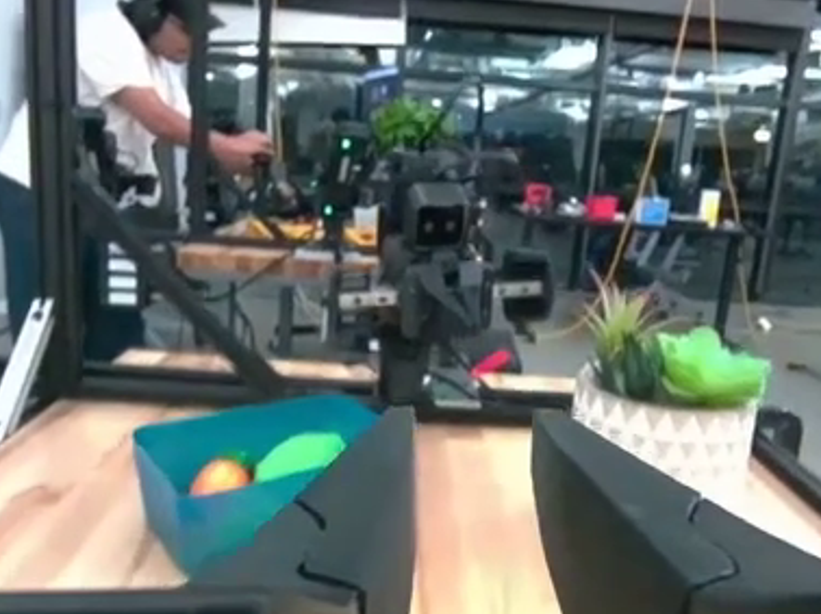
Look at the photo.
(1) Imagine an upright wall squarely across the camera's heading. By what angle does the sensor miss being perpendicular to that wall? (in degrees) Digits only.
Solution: 76
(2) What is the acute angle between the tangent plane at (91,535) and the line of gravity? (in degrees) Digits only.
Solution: 90
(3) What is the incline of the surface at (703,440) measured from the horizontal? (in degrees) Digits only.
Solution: 85
